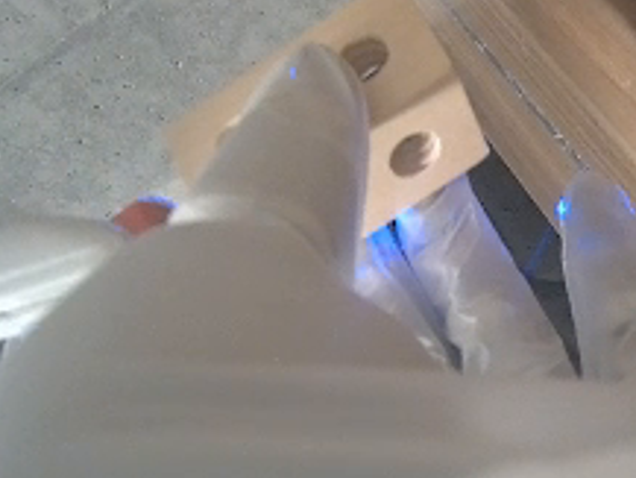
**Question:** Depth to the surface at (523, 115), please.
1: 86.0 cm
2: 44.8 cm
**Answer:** 2

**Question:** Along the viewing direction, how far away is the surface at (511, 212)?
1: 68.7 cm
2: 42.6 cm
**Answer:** 1

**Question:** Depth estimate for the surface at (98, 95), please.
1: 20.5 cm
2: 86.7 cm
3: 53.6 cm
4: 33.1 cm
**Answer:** 2

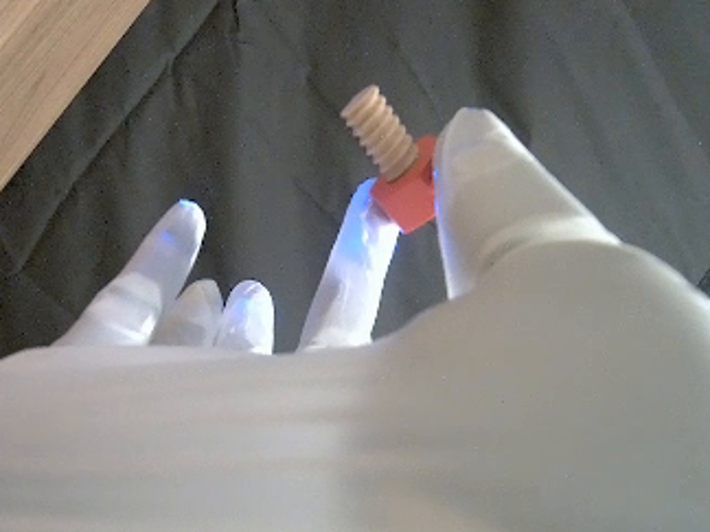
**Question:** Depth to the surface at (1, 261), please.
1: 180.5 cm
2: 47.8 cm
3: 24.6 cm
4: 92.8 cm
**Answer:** 2

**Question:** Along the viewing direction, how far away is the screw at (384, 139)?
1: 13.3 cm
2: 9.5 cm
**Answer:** 1

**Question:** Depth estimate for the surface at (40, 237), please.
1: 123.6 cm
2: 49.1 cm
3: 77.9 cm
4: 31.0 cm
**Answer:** 2

